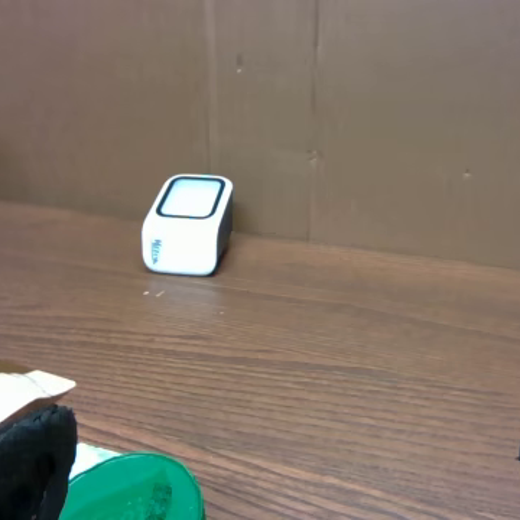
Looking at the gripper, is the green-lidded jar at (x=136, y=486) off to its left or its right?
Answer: Left
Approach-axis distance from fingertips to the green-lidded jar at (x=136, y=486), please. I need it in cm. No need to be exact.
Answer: 7 cm
